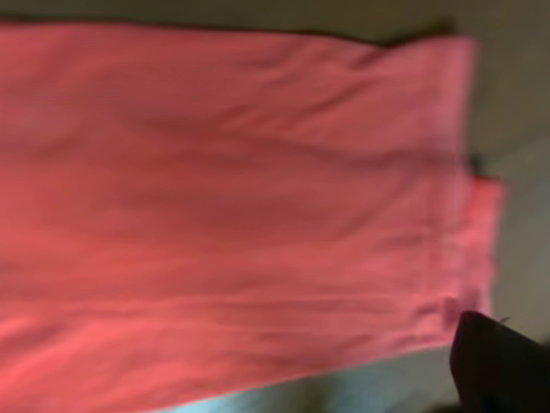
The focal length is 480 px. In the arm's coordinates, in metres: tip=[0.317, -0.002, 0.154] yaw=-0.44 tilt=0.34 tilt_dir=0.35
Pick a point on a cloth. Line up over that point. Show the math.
Cloth: at (189, 202)
Going straight down, the gripper lands at: (138, 187)
Offset right in the picture ~ 0.027 m
Offset up in the picture ~ -0.010 m
Picture right, in the arm's axes = (cos(yaw), sin(yaw)) = (cos(-0.44), sin(-0.44)) = (0.905, -0.426)
Picture up, in the arm's axes = (-sin(yaw), cos(yaw)) = (0.426, 0.905)
Move = offset right * picture right + offset up * picture up = 0.027 * (0.905, -0.426) + (-0.010) * (0.426, 0.905) = (0.020, -0.021) m
Target = tip + move = (0.317, -0.002) + (0.020, -0.021) = (0.337, -0.023) m
Length of the move = sqrt(0.020**2 + (-0.021)**2) = 0.029 m
Lined up already (within 0.02 m)? 0.029 >= 0.02, so no
